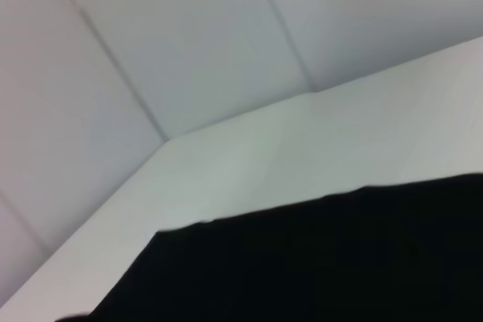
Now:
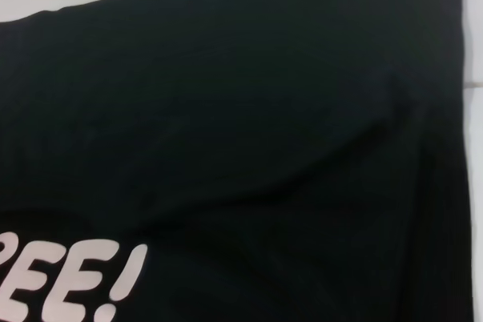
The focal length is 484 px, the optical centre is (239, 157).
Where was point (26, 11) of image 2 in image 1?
[185, 221]
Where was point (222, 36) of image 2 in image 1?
[355, 250]
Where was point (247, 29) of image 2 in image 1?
[379, 244]
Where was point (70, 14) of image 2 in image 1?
[221, 225]
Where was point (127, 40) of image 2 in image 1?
[270, 250]
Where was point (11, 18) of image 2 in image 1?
[173, 227]
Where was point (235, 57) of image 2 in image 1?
[369, 271]
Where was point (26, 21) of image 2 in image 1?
[185, 230]
